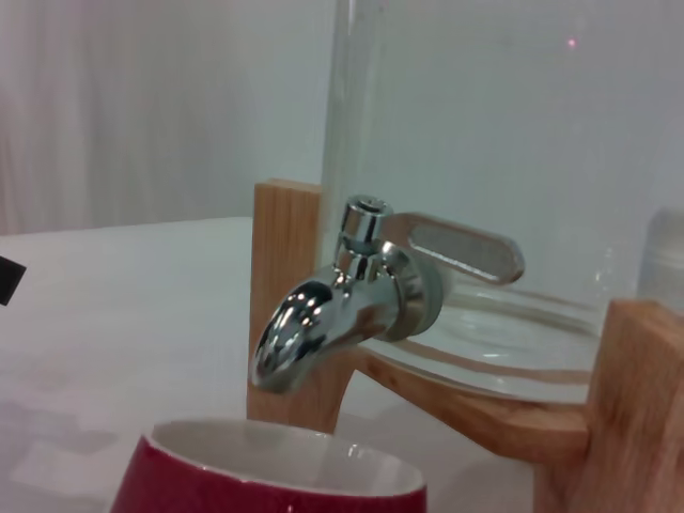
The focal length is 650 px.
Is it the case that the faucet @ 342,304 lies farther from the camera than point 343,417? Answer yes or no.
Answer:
No
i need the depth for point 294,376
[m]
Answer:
0.183 m
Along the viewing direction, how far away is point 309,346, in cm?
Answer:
18.4 cm
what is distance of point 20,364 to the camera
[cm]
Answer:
40.9 cm
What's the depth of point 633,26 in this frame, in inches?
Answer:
7.9 in
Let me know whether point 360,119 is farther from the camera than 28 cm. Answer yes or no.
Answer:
No
